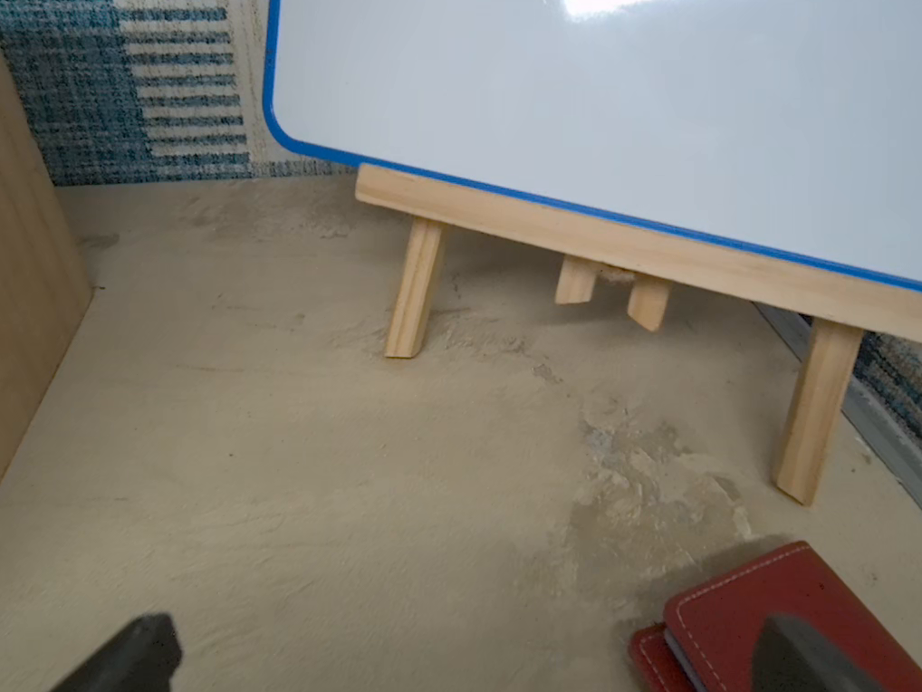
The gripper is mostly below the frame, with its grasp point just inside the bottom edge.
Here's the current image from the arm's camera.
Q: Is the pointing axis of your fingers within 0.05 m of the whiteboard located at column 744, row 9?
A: Nope.
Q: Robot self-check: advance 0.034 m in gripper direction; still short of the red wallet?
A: Yep.
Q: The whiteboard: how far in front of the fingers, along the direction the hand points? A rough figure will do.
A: 0.17 m.
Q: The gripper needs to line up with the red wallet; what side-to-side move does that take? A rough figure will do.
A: 0.08 m right.
